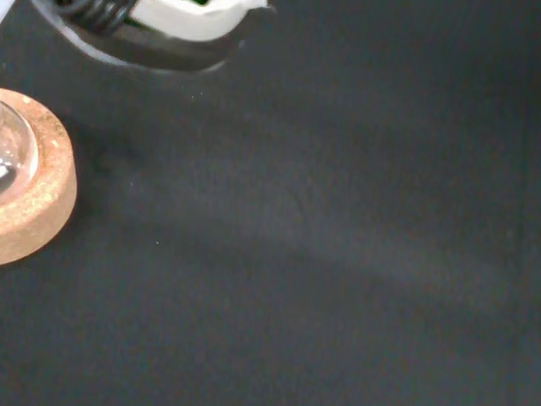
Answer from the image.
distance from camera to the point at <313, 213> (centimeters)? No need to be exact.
33 centimeters
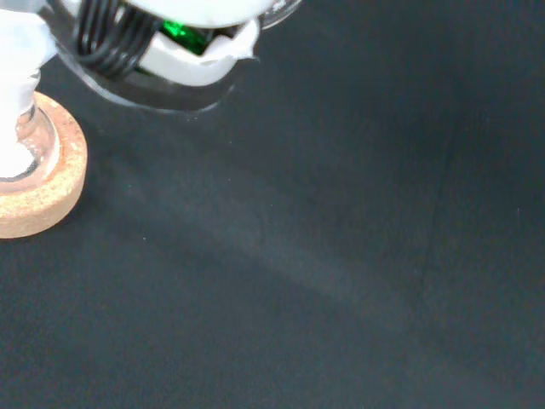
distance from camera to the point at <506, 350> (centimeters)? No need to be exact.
38 centimeters
